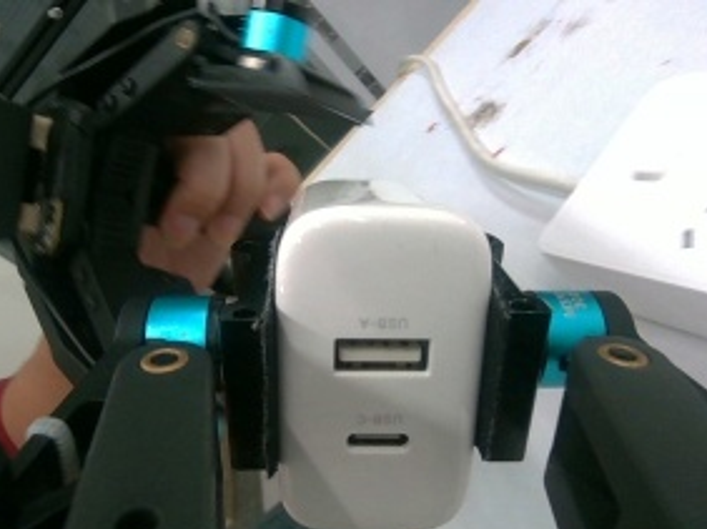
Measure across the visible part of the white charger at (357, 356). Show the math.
Real size: about 3.3 cm
Endpoints: (279, 352), (479, 363)
Apparent size = sqrt((479 - 279)^2 + (363 - 352)^2) = 200 px
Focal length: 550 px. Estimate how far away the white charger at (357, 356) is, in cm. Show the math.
Depth = focal length * real size / apparent size = 550 * 3.3 / 200 = 9.1 cm
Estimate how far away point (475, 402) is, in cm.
9.2
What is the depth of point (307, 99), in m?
0.124
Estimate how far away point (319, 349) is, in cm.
8.7
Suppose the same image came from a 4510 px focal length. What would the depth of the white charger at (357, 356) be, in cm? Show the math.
Depth = focal length * real size / apparent size = 4510 * 3.3 / 200 = 74.4 cm
